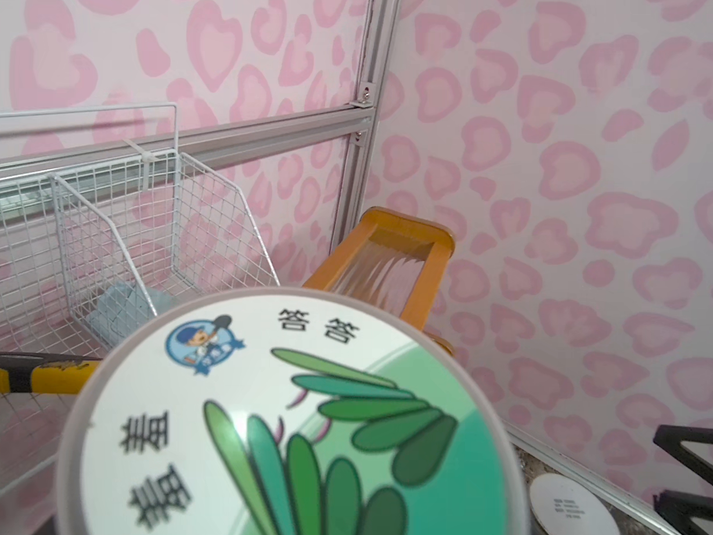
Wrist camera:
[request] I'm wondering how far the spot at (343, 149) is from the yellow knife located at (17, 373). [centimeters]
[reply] 55.5
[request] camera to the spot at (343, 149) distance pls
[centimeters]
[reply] 66.9
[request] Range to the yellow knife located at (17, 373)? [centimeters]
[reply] 20.9
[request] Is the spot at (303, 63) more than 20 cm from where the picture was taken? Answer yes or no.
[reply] yes
